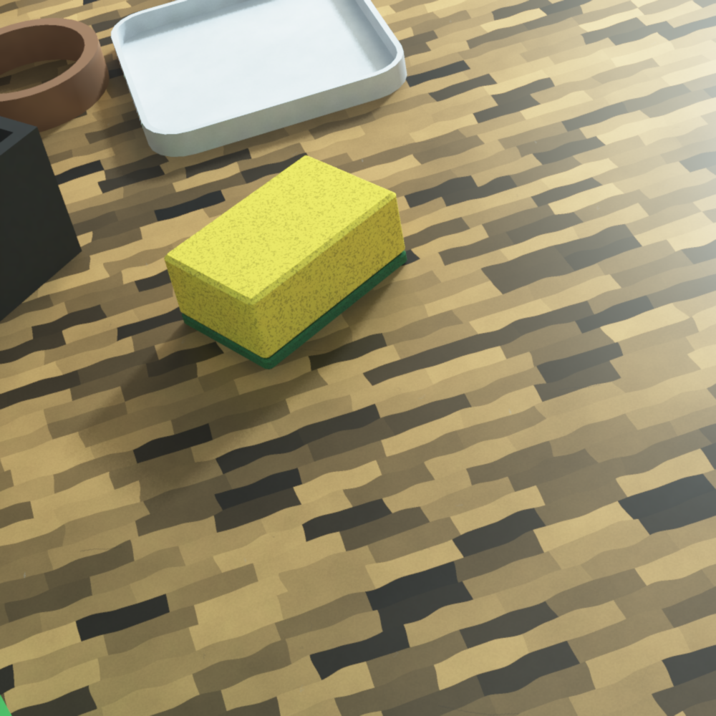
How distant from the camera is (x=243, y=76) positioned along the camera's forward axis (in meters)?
0.833

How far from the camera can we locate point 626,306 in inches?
25.16

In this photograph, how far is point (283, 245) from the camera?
64.4 centimetres

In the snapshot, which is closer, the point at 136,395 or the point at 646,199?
the point at 136,395

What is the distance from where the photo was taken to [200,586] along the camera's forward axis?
0.558 meters

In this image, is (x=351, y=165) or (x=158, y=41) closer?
(x=351, y=165)

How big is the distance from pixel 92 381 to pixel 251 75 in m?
0.252

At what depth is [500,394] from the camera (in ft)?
2.002

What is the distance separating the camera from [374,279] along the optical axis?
673 mm

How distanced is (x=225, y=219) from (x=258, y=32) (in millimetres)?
242

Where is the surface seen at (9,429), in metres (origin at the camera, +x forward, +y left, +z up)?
(0.643, 0.154, -0.032)

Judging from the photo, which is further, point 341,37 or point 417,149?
point 341,37

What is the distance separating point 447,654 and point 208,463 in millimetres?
145

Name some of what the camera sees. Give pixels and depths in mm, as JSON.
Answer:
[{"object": "tray", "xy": [250, 66], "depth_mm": 840}]

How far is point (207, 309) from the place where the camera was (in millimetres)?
651

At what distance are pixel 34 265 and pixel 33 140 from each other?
6.3 cm

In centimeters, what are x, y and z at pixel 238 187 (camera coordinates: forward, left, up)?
(75.5, 6.2, 8.9)

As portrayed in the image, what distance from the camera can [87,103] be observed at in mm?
837
